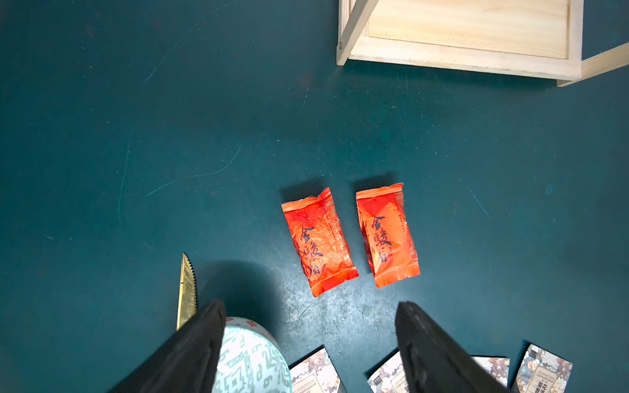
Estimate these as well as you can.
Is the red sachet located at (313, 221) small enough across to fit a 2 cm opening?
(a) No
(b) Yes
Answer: (a)
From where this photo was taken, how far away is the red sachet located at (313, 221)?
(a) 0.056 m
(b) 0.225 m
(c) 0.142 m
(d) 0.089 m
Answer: (b)
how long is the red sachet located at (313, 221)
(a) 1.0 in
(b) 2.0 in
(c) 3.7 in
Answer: (c)
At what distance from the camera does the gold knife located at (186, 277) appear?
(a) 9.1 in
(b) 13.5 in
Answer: (a)
